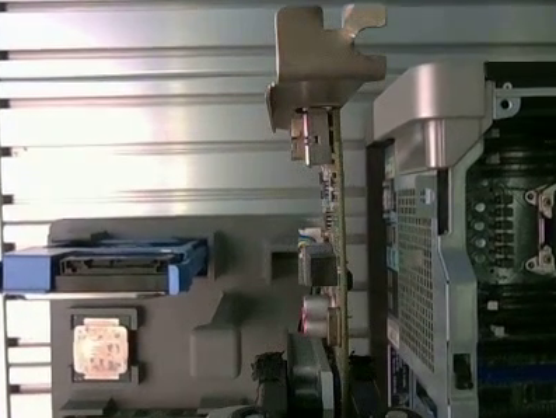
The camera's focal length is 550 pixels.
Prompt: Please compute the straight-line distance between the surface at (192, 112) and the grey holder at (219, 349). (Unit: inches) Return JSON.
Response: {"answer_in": 8.6}

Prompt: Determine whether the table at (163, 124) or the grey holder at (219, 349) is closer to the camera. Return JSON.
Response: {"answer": "grey holder"}

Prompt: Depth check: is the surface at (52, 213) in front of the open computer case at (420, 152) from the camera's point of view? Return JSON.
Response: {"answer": false}

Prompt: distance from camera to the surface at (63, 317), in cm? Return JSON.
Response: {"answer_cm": 45.5}

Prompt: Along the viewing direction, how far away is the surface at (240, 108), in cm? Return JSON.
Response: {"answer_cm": 46.1}

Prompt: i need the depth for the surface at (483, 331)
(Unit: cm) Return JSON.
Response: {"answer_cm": 44.5}

